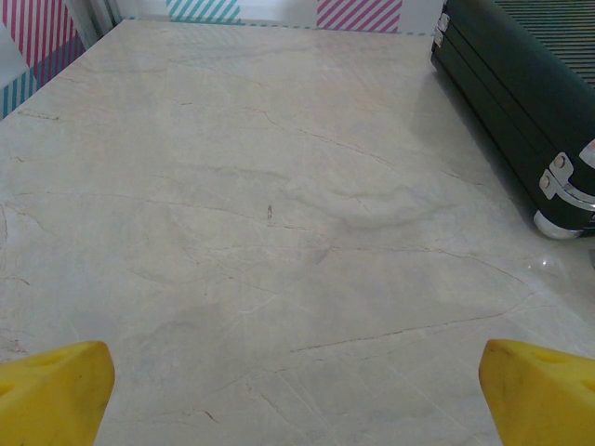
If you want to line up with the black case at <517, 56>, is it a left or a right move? Right
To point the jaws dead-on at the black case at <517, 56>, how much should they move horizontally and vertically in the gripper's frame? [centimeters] Right by 12.5 cm; up by 6.8 cm
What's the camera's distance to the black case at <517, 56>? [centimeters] 20.1 cm
